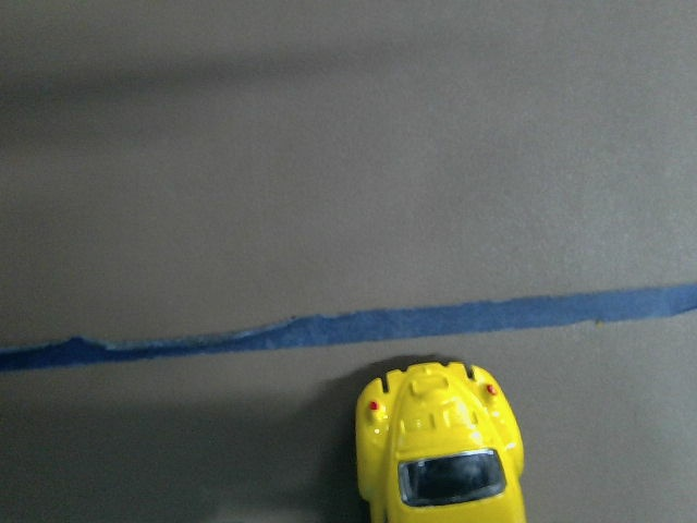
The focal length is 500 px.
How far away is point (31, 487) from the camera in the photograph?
15.3 centimetres

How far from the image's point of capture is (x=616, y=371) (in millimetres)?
158

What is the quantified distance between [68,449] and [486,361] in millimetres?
130

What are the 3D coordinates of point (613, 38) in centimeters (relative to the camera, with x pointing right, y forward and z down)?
(7.6, 14.4, -6.4)

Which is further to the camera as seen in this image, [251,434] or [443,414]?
[251,434]

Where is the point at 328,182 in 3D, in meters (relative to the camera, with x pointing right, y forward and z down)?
(-0.006, 0.146, -0.022)

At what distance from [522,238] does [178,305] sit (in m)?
0.104

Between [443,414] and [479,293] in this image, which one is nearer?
[443,414]

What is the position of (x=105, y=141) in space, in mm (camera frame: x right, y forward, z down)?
(-68, 141, -33)

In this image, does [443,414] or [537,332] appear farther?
[537,332]

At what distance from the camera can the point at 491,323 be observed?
154 mm

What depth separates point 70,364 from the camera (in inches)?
5.85

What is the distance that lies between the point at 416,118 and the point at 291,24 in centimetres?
4.3

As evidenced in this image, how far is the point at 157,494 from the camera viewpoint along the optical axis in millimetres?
155

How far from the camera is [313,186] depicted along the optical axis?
5.73 inches

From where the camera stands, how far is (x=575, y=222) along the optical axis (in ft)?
0.496

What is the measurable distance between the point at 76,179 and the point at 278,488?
0.110 metres

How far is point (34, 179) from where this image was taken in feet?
0.463

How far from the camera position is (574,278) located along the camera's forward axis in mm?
153

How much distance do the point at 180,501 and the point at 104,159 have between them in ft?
0.347

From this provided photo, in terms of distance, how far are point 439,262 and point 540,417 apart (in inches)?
2.36
